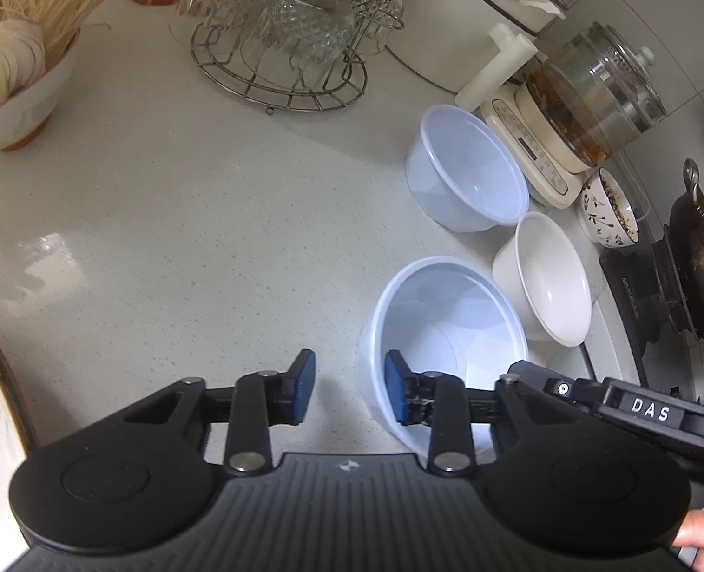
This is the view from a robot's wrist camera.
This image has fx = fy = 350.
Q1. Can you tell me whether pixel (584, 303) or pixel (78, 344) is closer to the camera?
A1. pixel (78, 344)

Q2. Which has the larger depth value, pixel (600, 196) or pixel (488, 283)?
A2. pixel (600, 196)

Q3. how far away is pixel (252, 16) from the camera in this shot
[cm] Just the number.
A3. 16.8

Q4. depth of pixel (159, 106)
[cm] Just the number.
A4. 19.7

